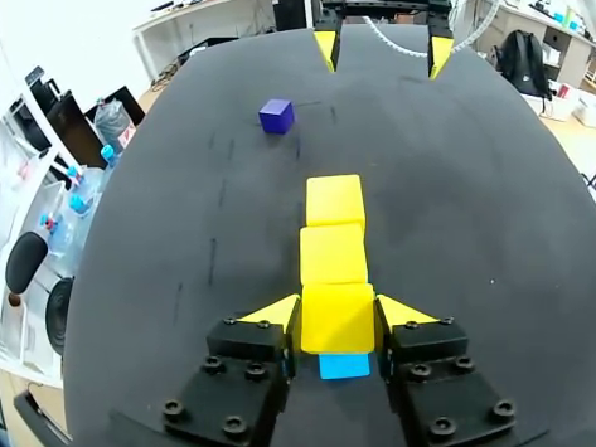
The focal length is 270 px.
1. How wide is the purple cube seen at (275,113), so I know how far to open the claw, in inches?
Roughly 1.7 inches
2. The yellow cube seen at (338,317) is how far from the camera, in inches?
Roughly 4.0 inches
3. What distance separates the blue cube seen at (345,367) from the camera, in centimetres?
Roughly 13.9 centimetres
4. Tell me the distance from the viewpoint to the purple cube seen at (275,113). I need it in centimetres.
Roughly 29.1 centimetres
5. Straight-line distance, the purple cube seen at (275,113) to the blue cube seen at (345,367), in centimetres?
Roughly 26.3 centimetres
